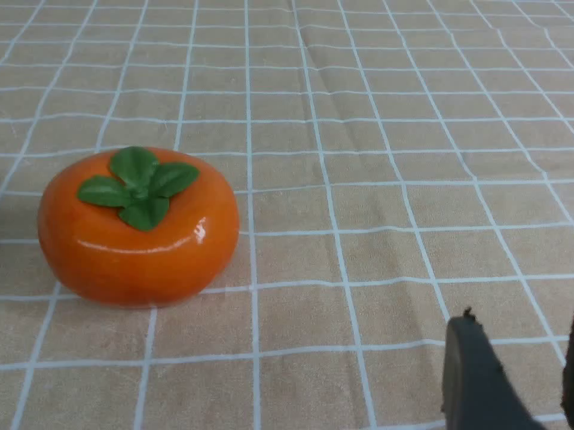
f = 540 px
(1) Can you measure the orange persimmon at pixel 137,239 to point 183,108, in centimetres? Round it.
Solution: about 20 centimetres
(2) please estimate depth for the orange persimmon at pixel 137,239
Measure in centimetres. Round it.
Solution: about 23 centimetres
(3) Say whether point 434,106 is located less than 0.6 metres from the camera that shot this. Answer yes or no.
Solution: yes
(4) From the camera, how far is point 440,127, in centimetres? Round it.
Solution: about 39 centimetres
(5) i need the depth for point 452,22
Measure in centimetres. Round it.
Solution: about 54 centimetres
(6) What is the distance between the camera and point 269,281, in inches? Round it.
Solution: about 11 inches
